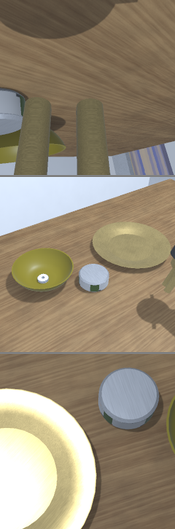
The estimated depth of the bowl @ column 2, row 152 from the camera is 47cm.
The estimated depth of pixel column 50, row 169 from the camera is 104cm.
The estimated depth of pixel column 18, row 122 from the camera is 28cm.
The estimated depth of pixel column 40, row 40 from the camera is 20cm.
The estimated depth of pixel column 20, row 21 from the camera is 17cm.
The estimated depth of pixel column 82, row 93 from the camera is 34cm.
